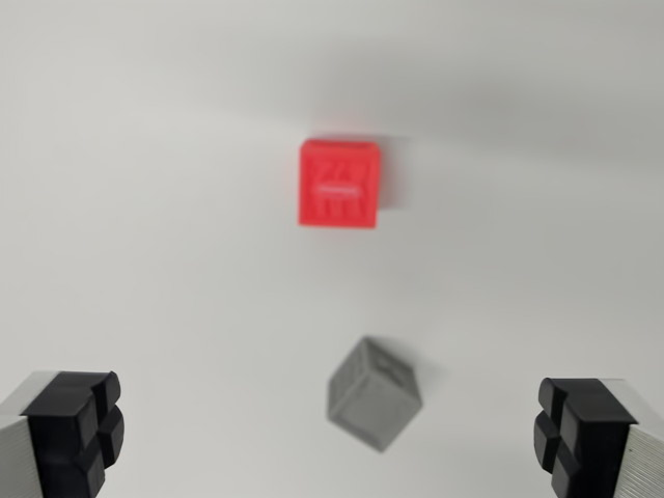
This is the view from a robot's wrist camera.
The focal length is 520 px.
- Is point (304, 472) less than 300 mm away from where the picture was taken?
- no
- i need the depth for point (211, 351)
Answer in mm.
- 449 mm
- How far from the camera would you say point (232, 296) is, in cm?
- 43.5 cm
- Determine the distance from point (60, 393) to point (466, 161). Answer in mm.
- 352 mm
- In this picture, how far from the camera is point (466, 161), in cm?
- 40.2 cm
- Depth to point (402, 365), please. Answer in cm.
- 44.7 cm
